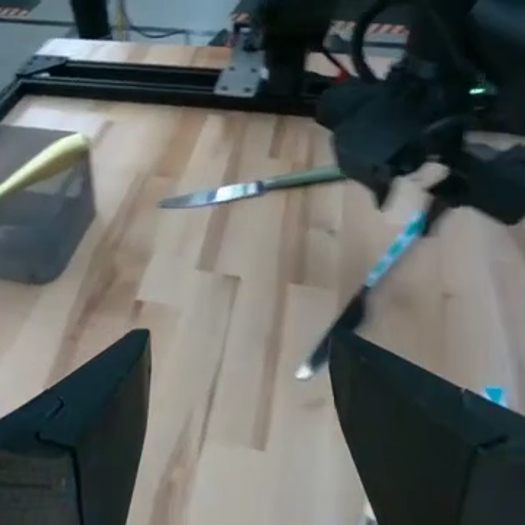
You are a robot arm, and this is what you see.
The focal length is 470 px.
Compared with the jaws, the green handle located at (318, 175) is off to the right.
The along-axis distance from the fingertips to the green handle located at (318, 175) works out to 425 millimetres.
